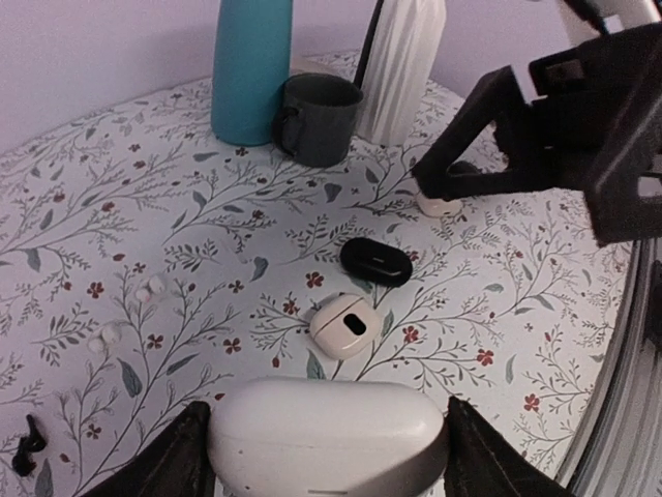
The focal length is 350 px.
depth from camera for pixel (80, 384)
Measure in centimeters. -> 20.9 cm
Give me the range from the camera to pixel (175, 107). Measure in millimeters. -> 467 mm
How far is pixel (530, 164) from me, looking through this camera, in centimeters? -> 15.8 cm
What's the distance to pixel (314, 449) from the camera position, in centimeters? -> 7.7 cm
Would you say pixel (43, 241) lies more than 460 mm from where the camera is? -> nope
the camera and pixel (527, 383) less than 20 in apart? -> yep
